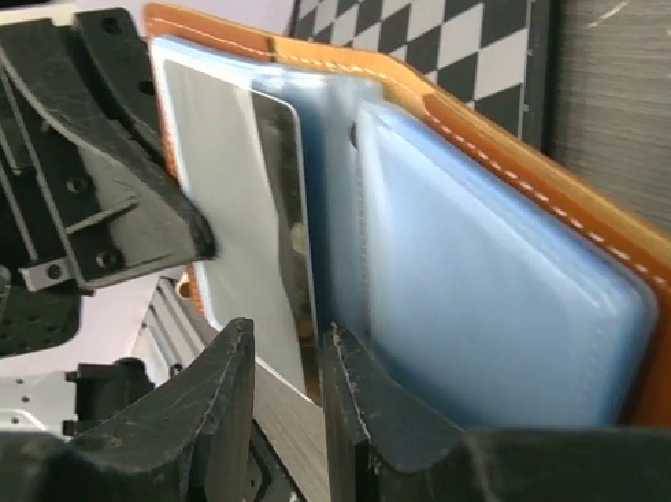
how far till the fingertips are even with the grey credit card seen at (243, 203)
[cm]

2.4 centimetres

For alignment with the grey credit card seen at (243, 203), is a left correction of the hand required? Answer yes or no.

yes

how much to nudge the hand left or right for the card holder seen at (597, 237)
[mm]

47 millimetres to the right

